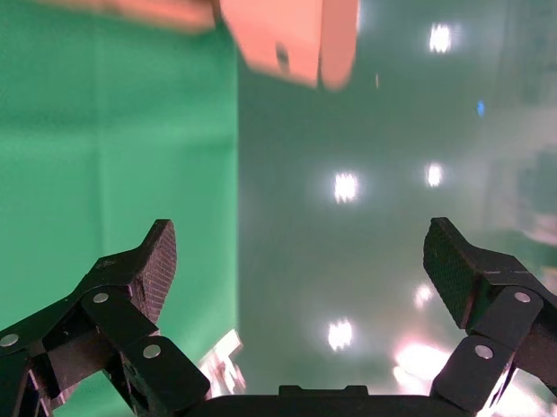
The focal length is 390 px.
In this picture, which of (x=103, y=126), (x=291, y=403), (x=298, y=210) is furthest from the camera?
(x=298, y=210)

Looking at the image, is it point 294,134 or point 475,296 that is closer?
point 475,296

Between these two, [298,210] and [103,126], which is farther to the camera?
[298,210]

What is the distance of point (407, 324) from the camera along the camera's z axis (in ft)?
2.48

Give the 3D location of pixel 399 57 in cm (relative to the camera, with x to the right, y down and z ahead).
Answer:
(19.0, -23.7, 61.6)

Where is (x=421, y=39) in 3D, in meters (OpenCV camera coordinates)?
(0.236, -0.280, 0.645)

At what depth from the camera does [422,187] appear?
71.5cm

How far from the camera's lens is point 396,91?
0.62 m

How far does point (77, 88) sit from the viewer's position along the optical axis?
34.8 cm

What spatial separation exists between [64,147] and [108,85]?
0.07 metres

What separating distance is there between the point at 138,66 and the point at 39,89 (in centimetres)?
9.0

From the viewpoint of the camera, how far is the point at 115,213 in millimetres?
385

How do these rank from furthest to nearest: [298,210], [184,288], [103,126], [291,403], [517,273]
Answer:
[298,210] > [184,288] > [103,126] > [517,273] > [291,403]

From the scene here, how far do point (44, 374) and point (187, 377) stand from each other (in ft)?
0.13

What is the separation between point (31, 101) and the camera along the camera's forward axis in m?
0.33

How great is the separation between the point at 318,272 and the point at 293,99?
0.815ft

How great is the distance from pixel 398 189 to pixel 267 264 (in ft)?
0.94

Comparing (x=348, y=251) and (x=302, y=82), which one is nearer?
(x=302, y=82)

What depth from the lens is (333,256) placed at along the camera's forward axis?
593 mm

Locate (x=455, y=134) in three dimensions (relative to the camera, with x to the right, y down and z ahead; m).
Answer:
(0.342, -0.144, 0.756)

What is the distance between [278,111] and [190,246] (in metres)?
0.20

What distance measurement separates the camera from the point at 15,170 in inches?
12.91

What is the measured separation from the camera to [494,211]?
36.24 inches
